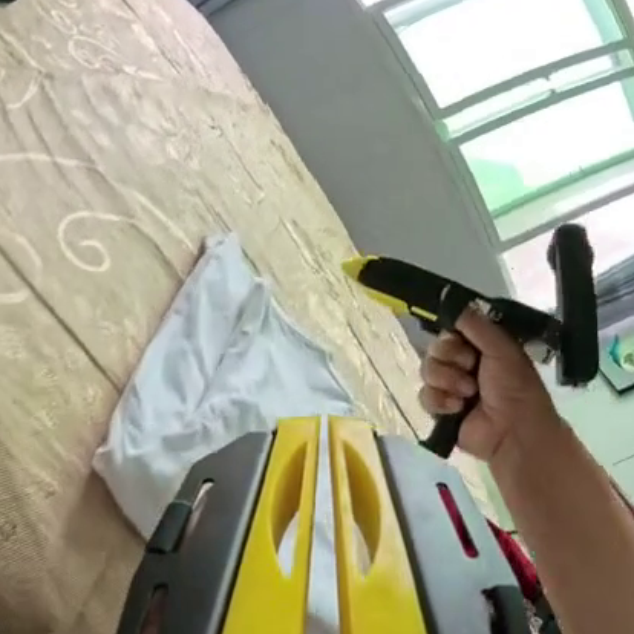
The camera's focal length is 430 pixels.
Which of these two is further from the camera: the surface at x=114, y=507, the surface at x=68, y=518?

the surface at x=114, y=507

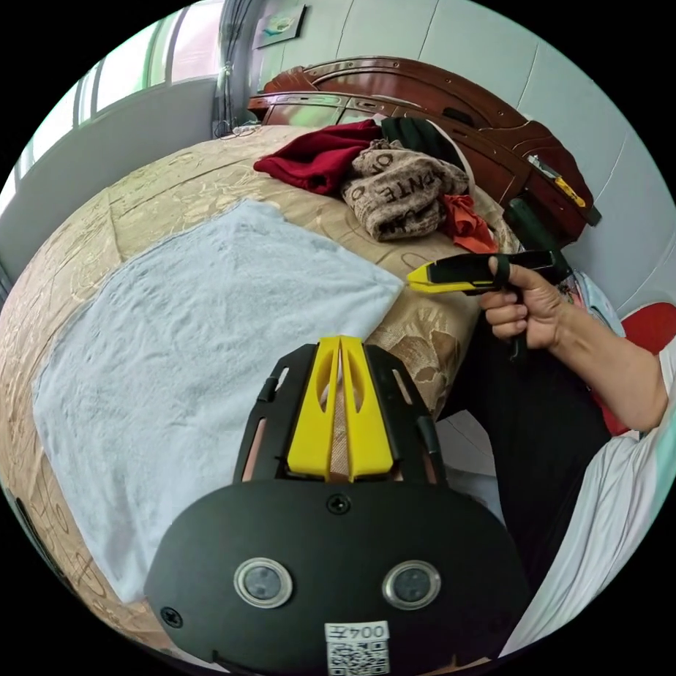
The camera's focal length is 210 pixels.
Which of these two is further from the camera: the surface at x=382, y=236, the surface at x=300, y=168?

the surface at x=300, y=168

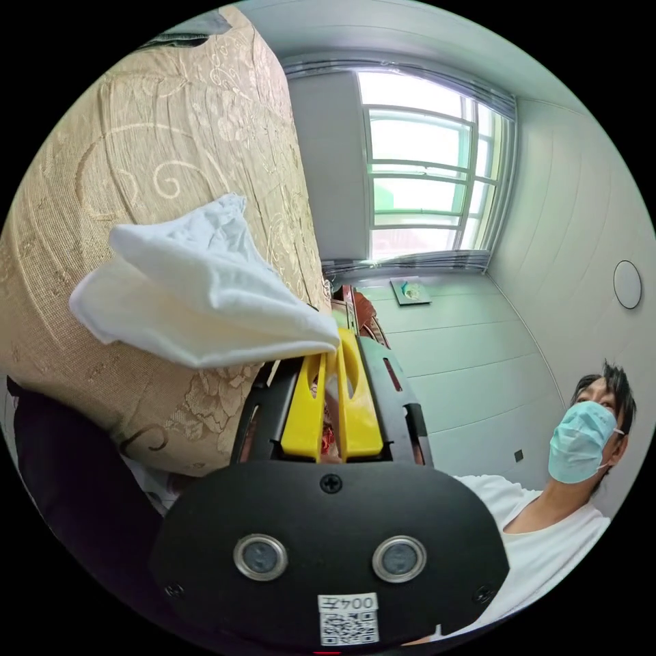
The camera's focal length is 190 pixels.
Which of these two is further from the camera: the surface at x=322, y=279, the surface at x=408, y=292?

the surface at x=408, y=292

